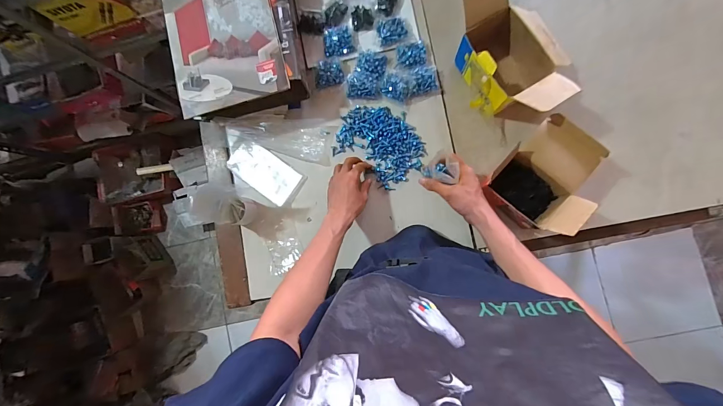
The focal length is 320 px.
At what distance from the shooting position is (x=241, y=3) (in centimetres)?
60.6

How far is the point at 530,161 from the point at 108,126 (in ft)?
4.848

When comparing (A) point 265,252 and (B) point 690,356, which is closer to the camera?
(A) point 265,252

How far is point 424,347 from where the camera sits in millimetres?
252

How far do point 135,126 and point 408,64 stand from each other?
112.0 centimetres

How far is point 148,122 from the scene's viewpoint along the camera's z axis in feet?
4.014

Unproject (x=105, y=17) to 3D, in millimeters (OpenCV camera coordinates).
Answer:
(-677, -491, 832)

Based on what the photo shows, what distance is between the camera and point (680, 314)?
4.583ft

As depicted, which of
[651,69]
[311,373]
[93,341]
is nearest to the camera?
[311,373]

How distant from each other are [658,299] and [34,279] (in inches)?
107.35

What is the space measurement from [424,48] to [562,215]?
41.8cm

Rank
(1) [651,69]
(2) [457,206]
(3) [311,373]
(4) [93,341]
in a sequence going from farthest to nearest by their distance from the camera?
(4) [93,341], (1) [651,69], (2) [457,206], (3) [311,373]

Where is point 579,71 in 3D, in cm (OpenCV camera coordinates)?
(45.0, -27.2, 64.9)

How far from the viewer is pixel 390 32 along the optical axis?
2.126 feet

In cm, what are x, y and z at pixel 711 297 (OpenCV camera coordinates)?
(143.6, 38.8, 129.5)

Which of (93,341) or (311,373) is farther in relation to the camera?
(93,341)

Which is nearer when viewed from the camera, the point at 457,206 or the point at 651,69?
the point at 457,206

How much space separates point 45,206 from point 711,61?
2173mm

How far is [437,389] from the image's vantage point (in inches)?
8.22

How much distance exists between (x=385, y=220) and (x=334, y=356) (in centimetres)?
43.3

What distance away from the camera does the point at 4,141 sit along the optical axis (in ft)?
4.568

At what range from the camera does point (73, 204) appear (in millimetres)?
1388

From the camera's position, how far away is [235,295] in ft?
2.201
